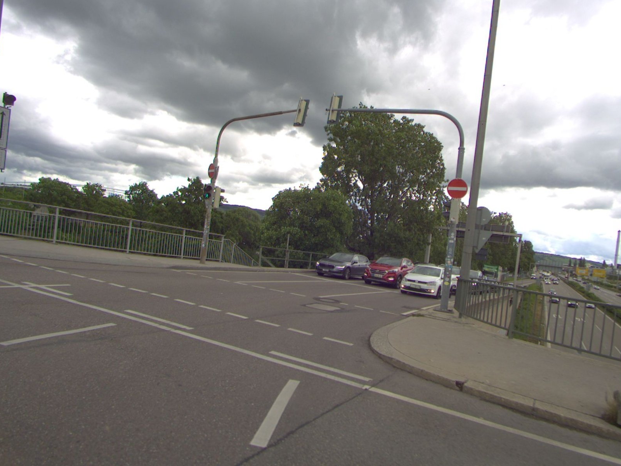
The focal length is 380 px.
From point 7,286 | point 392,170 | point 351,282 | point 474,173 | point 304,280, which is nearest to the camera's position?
point 7,286

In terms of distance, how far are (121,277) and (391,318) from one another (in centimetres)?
722

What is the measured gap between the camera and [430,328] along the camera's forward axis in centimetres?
816

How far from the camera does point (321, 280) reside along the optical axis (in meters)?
17.9

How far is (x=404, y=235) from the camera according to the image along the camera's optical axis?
41.3 meters

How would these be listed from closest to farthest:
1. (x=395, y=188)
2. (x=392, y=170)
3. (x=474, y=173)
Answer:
(x=474, y=173)
(x=392, y=170)
(x=395, y=188)

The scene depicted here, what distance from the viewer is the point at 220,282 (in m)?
12.2

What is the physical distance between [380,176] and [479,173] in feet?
96.7

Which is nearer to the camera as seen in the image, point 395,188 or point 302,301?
point 302,301

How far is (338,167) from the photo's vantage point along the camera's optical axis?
1727 inches

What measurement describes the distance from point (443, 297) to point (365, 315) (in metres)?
10.4

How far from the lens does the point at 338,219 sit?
3155 centimetres

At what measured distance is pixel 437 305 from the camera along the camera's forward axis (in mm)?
13700

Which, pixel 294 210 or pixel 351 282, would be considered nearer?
pixel 351 282

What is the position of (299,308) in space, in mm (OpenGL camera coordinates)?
(-245, -1734, -9155)

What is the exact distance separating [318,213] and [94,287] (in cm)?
2478

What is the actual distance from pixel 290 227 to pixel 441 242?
36.9m

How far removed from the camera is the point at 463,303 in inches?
390

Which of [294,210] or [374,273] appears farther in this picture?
[294,210]

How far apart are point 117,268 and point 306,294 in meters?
6.04

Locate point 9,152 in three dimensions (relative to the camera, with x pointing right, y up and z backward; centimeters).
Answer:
(-1193, 309, -1590)

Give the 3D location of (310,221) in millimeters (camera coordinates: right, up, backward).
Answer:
(16, 933, -31275)

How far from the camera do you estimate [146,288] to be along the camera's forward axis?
9.15 meters
